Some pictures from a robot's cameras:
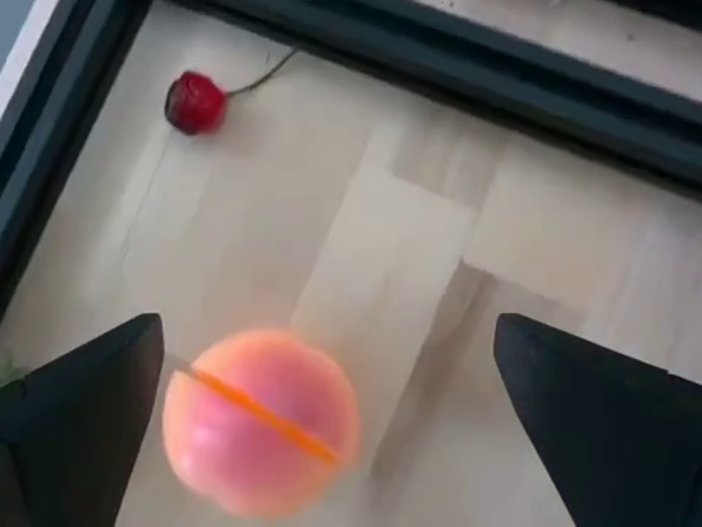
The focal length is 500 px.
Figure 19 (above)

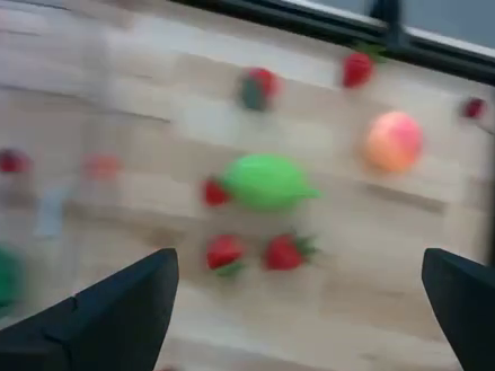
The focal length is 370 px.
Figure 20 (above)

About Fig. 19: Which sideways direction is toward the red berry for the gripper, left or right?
left
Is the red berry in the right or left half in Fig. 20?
right
